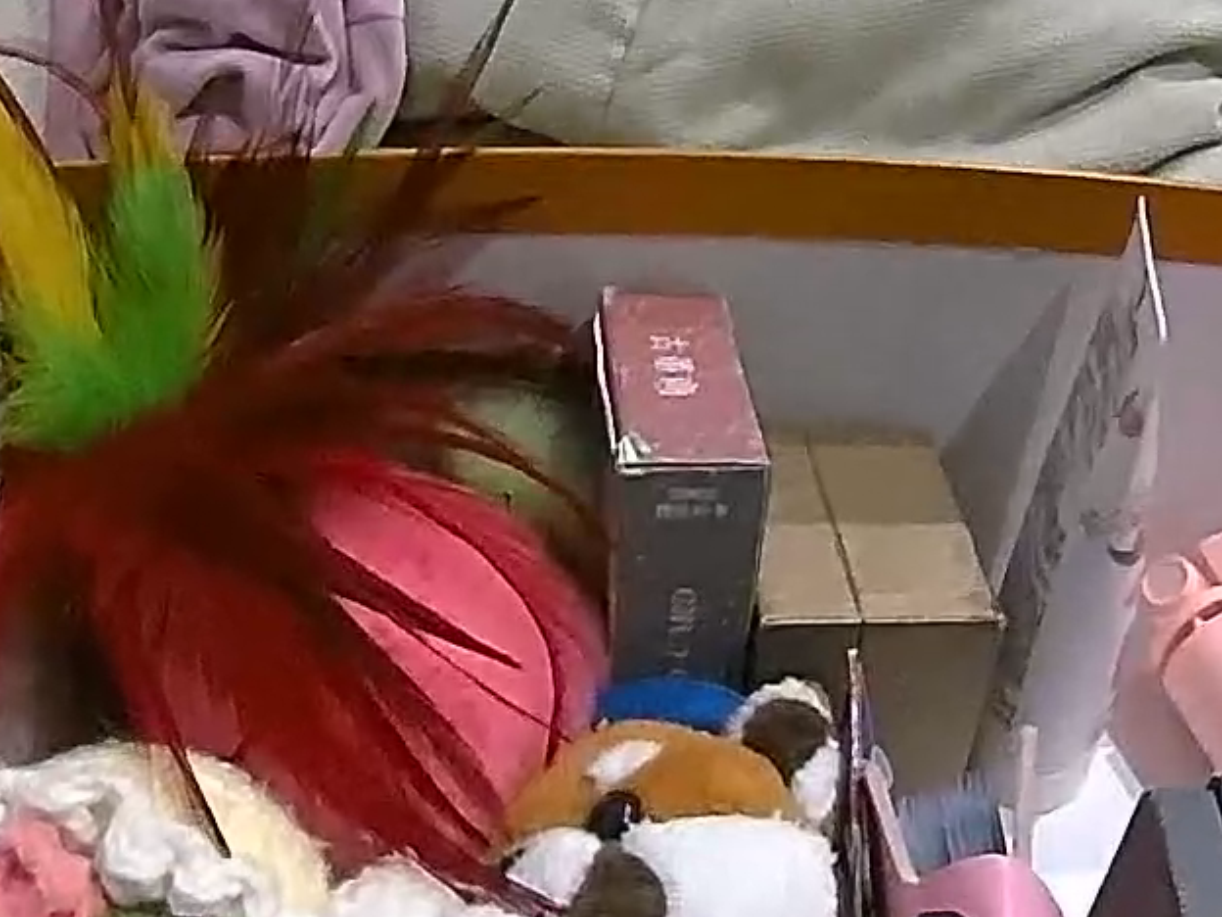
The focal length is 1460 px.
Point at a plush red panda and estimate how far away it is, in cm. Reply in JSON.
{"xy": [678, 892], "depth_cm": 18.3}
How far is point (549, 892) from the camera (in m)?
0.188
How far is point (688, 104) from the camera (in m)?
0.481
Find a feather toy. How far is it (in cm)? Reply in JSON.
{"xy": [212, 461], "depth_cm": 22.9}
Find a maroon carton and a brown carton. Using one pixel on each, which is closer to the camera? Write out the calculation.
Maroon carton: at (678, 482), depth ≈ 22.1 cm
Brown carton: at (874, 541), depth ≈ 25.4 cm
Compare the depths: 22.1 < 25.4
Answer: maroon carton
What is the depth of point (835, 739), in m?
0.213
